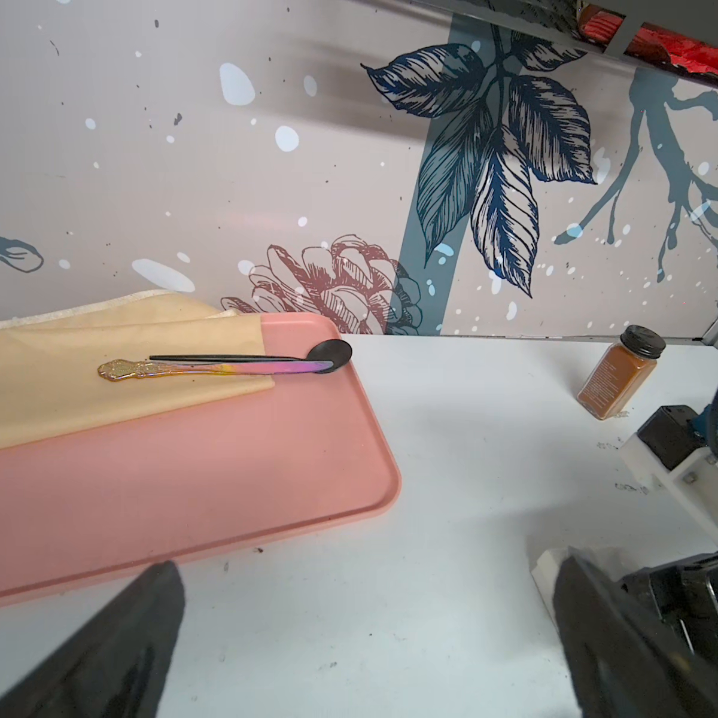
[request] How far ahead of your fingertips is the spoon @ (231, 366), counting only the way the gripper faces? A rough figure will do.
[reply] 12 inches or so.
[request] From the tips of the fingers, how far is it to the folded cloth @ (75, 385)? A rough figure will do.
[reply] approx 15 inches
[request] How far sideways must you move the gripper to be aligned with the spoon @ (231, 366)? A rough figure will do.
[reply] Roughly 6 inches left.
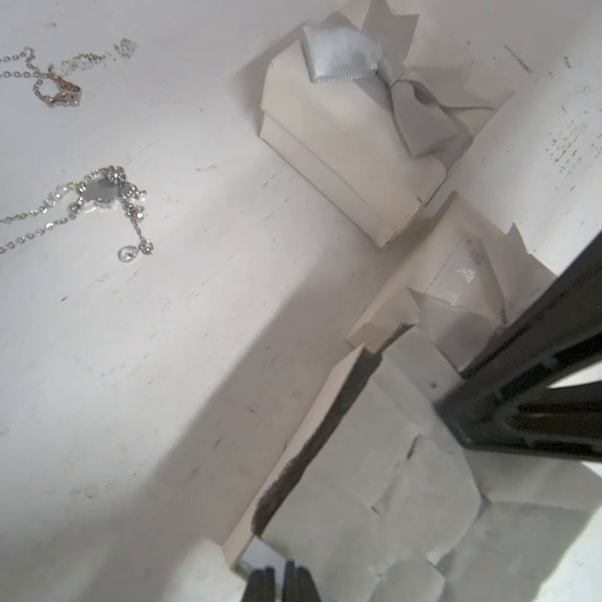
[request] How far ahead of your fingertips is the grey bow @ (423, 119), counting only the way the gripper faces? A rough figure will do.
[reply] 4 inches or so.
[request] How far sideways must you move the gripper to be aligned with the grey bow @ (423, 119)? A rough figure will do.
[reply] Roughly 2 inches right.
